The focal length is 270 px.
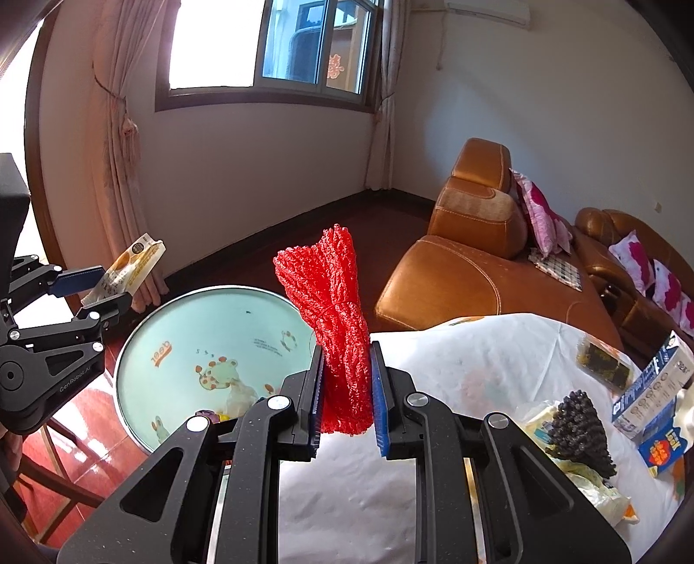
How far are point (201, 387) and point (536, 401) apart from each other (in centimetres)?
43.1

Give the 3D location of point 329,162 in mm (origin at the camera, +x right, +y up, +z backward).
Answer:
(-99, 893, -1823)

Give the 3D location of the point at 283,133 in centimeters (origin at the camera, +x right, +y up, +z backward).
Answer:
(-34.1, 86.4, -133.5)

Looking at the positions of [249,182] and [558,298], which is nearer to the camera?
[558,298]

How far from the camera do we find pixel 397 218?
2.22m

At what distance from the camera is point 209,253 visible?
1.26 m

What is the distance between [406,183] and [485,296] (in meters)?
2.02

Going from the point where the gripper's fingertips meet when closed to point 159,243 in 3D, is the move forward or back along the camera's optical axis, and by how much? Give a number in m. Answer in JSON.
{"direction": "forward", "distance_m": 0.048}

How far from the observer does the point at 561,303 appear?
2.450 feet

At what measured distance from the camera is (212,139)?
3.220ft

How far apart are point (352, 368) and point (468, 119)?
8.543 ft

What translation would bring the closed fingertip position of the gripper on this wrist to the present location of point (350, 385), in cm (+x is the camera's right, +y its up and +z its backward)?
(0.2, -0.3, 2.7)

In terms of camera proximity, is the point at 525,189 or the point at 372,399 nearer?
the point at 372,399

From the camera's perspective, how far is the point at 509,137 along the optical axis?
5.838 ft

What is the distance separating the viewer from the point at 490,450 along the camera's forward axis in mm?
53

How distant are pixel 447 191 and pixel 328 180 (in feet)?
3.63

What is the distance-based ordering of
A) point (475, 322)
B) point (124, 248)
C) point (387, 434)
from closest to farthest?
1. point (387, 434)
2. point (475, 322)
3. point (124, 248)

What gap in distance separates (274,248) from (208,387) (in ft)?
4.29

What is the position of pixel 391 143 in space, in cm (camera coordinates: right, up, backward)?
(44.1, 128.6, -217.1)

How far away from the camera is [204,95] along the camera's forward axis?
81.6cm

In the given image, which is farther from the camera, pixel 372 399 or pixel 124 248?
pixel 124 248

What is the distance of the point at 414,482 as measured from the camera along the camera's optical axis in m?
0.14

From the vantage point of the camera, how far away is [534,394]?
20.1cm

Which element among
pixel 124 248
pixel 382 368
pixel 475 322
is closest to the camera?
pixel 382 368

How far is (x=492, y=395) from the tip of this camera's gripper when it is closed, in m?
0.17

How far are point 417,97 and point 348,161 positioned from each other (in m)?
0.99

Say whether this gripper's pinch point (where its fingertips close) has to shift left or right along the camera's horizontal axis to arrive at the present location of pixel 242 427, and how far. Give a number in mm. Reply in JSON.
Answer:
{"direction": "left", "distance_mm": 29}
